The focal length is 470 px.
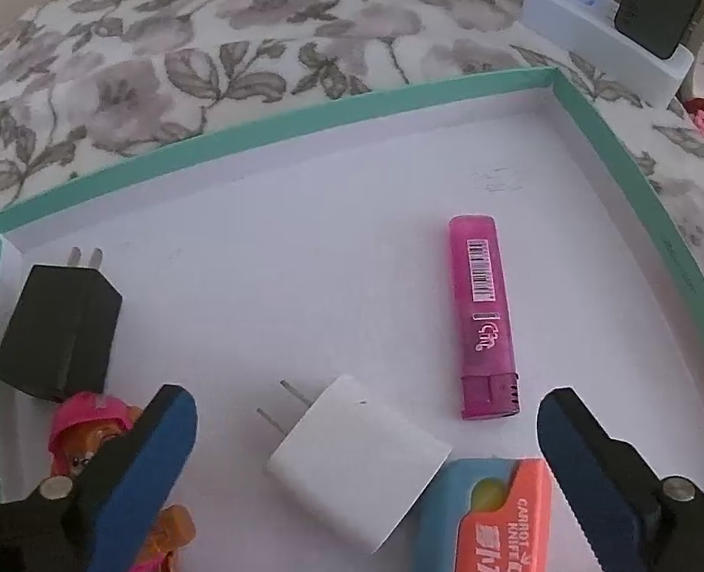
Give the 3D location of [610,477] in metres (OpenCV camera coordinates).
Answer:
(0.045, 0.034, 0.069)

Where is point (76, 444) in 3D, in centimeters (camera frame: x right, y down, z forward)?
(-8.8, 5.2, 12.6)

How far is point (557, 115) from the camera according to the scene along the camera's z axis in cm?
20.9

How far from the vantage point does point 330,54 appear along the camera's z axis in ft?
0.786

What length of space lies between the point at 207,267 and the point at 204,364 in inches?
1.63

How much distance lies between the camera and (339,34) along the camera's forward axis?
0.254 meters

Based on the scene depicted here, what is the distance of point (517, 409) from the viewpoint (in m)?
0.151

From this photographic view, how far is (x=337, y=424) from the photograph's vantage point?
135 mm

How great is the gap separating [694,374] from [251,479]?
0.180m

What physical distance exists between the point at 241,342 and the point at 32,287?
0.298 feet

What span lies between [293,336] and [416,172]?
9.1 cm

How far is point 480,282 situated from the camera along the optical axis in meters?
0.170

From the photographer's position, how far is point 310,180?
0.674ft

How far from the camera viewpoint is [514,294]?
179mm

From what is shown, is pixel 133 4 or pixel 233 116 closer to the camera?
pixel 233 116

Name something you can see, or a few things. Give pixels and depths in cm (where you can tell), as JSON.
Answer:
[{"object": "orange-blue carrot knife toy", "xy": [478, 554], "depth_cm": 12.1}, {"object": "white power strip", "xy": [608, 33], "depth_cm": 22.1}, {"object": "white charger", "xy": [355, 462], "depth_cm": 13.0}, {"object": "teal-rimmed white box", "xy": [646, 179]}, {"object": "pink lighter", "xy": [481, 317], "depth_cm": 16.5}, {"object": "black adapter", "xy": [662, 2], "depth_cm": 18.0}]

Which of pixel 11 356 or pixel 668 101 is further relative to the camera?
pixel 668 101

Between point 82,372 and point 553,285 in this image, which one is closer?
point 82,372
